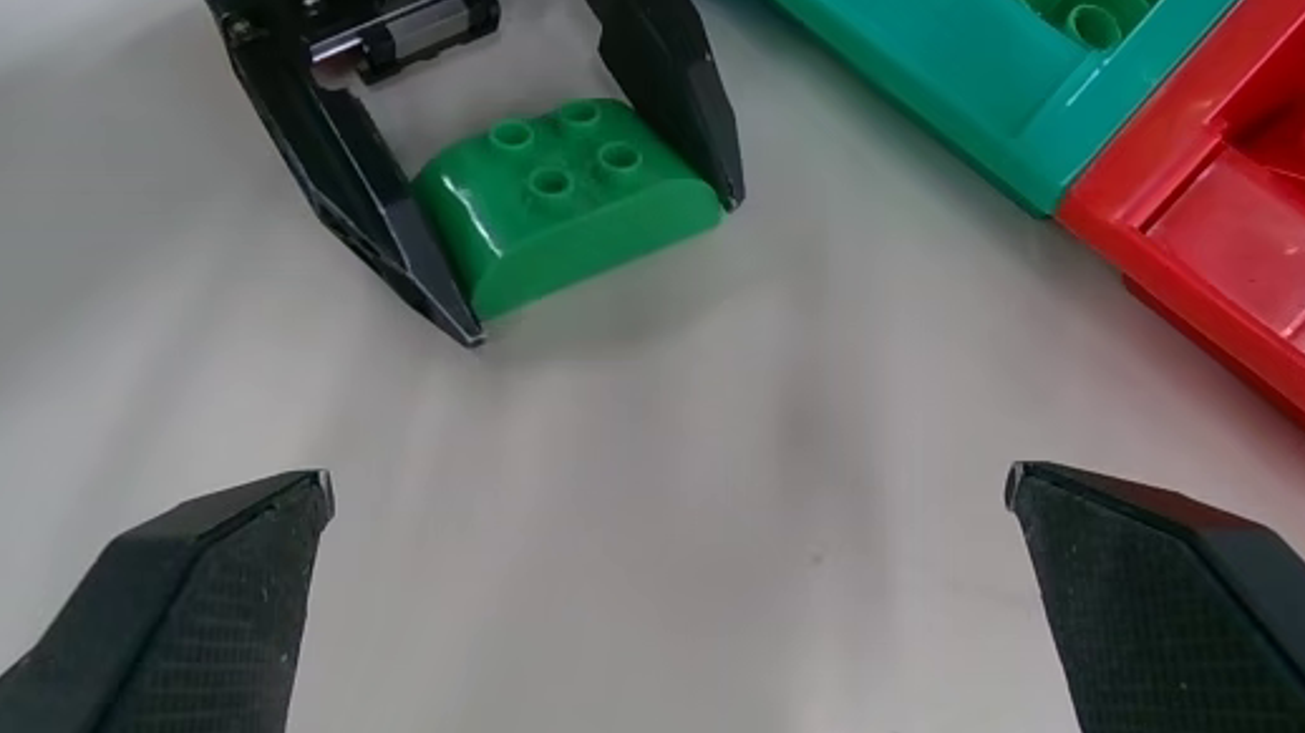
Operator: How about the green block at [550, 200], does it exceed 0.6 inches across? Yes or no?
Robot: yes
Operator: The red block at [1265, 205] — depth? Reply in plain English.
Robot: That's 7.2 inches.
